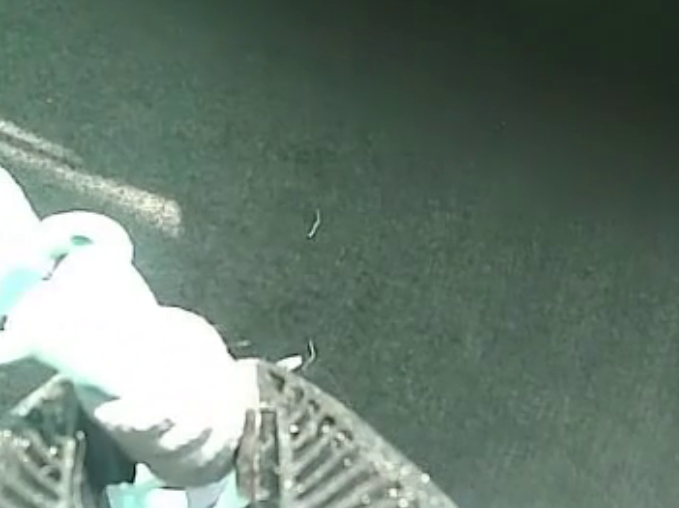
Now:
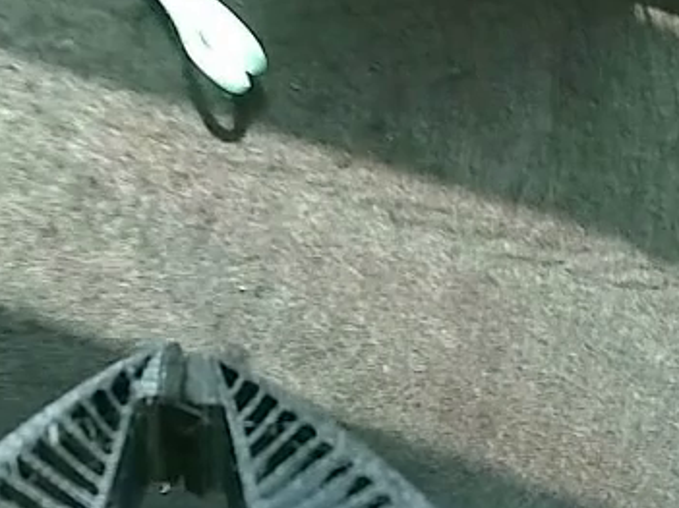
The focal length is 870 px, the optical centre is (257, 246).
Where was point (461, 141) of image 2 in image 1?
out of view
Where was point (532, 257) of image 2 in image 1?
out of view
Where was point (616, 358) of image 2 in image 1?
out of view
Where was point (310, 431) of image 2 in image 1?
on the gripper
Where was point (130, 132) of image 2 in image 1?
out of view
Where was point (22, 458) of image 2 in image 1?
on the gripper
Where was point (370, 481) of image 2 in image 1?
on the gripper
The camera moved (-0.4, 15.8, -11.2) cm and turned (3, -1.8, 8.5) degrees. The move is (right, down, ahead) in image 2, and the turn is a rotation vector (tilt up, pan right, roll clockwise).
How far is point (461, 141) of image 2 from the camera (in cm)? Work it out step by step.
Same point in image 1: out of view, so can't triangulate
Depth ~ 33.5 cm
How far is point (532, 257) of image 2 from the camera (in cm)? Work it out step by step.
Same point in image 1: out of view, so can't triangulate
Depth ~ 32.0 cm
